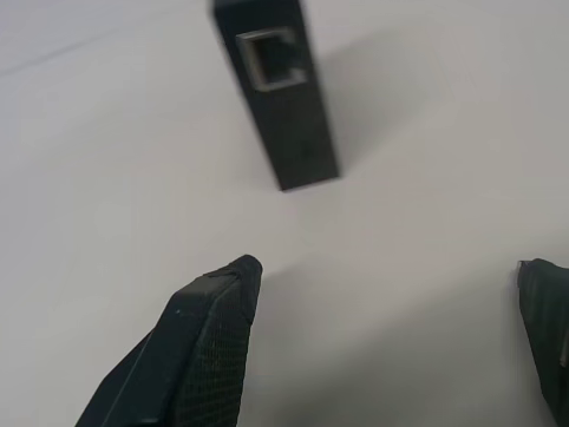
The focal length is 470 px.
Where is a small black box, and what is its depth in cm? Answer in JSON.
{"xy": [256, 0], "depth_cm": 9.2}
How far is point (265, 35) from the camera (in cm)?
9.8
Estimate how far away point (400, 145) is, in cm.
13.6
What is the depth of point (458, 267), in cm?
11.0
